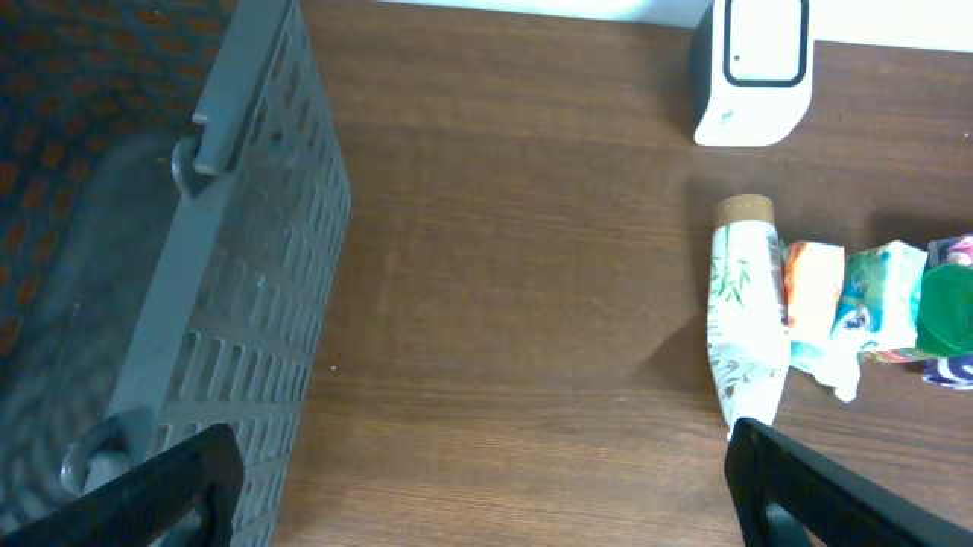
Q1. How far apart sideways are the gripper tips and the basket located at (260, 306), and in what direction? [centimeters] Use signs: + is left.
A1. +11.7

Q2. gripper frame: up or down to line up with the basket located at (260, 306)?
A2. down

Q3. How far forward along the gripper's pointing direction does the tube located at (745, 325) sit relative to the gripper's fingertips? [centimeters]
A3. 26.8

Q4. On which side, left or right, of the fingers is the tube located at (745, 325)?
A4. right

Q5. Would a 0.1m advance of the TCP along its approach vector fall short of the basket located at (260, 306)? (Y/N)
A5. Y

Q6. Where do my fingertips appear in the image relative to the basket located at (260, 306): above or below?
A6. below

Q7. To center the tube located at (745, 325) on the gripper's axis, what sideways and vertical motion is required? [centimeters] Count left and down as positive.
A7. (-20.8, +14.0)

